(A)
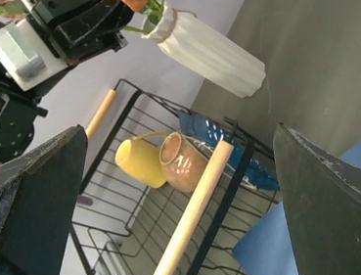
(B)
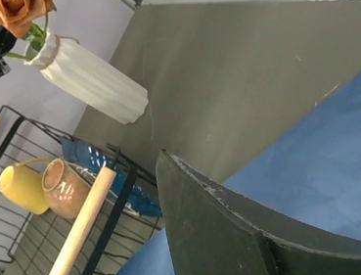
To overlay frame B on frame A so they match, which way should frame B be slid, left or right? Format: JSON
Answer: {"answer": "right"}
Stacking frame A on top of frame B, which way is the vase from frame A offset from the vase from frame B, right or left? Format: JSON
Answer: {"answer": "right"}
